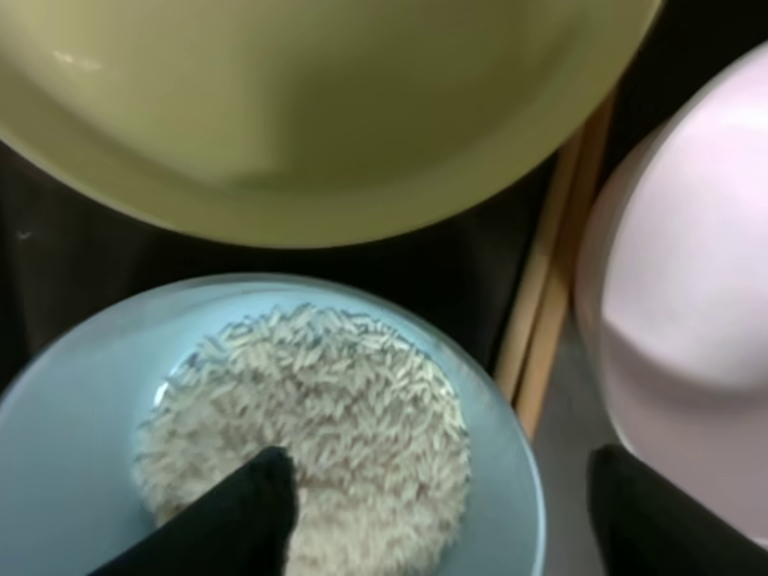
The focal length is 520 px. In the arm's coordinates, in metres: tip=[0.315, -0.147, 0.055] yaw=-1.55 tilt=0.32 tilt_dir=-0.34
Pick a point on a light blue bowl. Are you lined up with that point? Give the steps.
Light blue bowl: pixel (52, 514)
Where the gripper would land: (413, 379)
Offset right in the image ≈ -0.094 m
Offset up in the image ≈ -0.030 m
Image right, in the arm's axes = (cos(yaw), sin(yaw)) = (cos(-1.55), sin(-1.55)) = (0.021, -1.000)
Image up, in the arm's axes = (-sin(yaw), cos(yaw)) = (1.000, 0.021)
Move = offset right × image right + offset up × image up = -0.094 × (0.021, -1.000) + (-0.030) × (1.000, 0.021) = (-0.032, 0.093) m
Target = tip + move = (0.315, -0.147) + (-0.032, 0.093) = (0.283, -0.054) m
Length of the move = √((-0.032)² + 0.093²) = 0.098 m
Lined up (within 0.02 m)? 0.098 ≥ 0.02, so no
